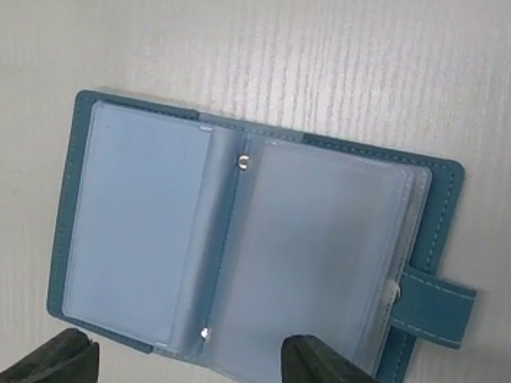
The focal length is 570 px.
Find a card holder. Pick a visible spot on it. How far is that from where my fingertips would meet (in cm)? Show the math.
Where the fingertips would meet: at (186, 341), depth ≈ 14.9 cm
Card holder: at (218, 238), depth ≈ 22.2 cm
Forward = object depth - fingertip depth = 22.2 - 14.9 = 7.3 cm
Right of the fingertips ≈ 1.1 cm
Down from the fingertips ≈ -3.1 cm
Distance = sqrt(forward^2 + right^2 + down^2) = sqrt(7.3^2 + 1.1^2 + (-3.1)^2) = 8.0 cm
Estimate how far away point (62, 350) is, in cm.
12.1
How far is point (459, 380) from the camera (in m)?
0.202
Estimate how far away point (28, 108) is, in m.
0.263
